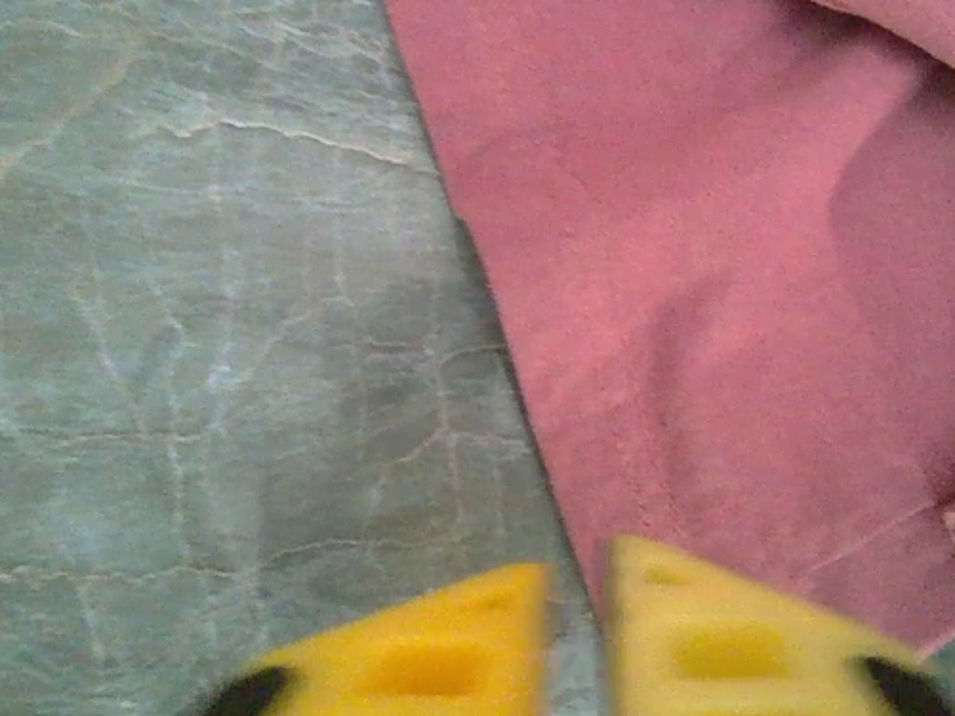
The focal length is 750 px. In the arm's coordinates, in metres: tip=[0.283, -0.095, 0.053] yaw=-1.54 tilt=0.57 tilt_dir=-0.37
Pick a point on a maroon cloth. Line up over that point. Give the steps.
Maroon cloth: pixel (816, 280)
Where the gripper would land: (518, 510)
Gap right in the picture ≈ 0.060 m
Gap up in the picture ≈ 0.042 m
Picture right, in the arm's axes = (cos(yaw), sin(yaw)) = (cos(-1.54), sin(-1.54)) = (0.031, -1.000)
Picture up, in the arm's axes = (-sin(yaw), cos(yaw)) = (1.000, 0.031)
Move = gap right * picture right + gap up * picture up = 0.060 * (0.031, -1.000) + 0.042 * (1.000, 0.031) = (0.044, -0.059) m
New position = tip + move = (0.283, -0.095) + (0.044, -0.059) = (0.327, -0.154) m
Length of the move = sqrt(0.044^2 + (-0.059)^2) = 0.074 m
Lined up to begin with (within 0.02 m)? 0.074 >= 0.02, so no
